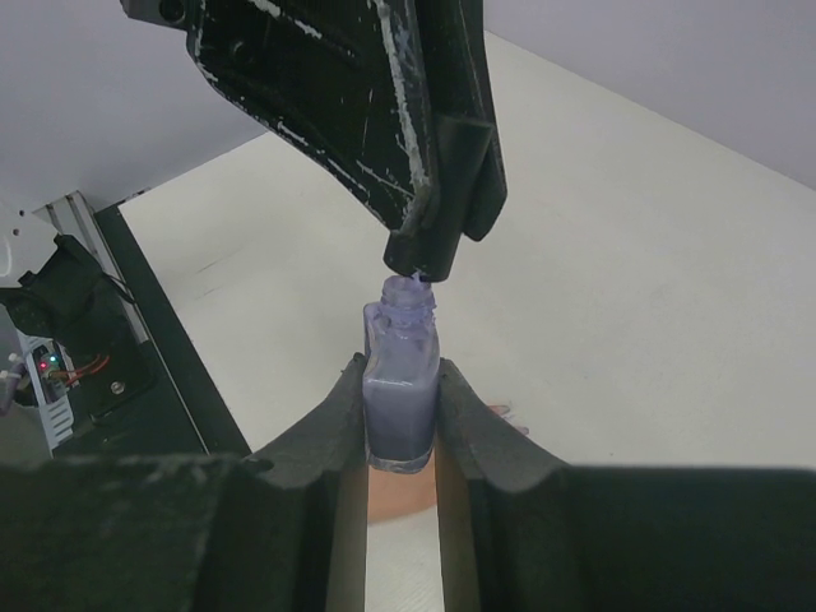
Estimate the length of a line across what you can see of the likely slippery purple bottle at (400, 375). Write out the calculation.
Actual size: about 1.7 cm
Opposite edges: (364, 375), (437, 375)
Size in the image = 437 - 364 = 73 px
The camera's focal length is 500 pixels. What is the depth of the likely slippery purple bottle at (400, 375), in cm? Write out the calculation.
Distance from the camera = focal length * actual size / size in the image = 500 * 1.7 / 73 = 11.6 cm
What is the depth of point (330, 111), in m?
0.110
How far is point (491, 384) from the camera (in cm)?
49.2
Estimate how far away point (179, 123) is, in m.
0.763
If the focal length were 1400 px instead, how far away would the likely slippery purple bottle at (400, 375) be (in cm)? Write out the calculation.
Distance from the camera = focal length * actual size / size in the image = 1400 * 1.7 / 73 = 32.6 cm
